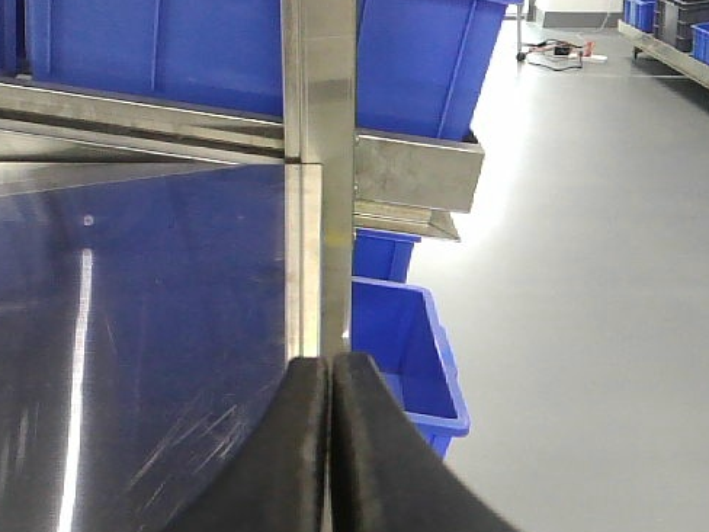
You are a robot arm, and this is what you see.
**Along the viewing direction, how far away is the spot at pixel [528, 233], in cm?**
234.2

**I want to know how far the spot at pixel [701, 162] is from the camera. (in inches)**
116.3

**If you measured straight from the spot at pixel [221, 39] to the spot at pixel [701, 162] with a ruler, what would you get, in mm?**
2747

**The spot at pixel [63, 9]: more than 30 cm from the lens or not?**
Yes

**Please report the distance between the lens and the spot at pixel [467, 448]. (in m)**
1.461

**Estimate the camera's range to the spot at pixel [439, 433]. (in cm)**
98.1

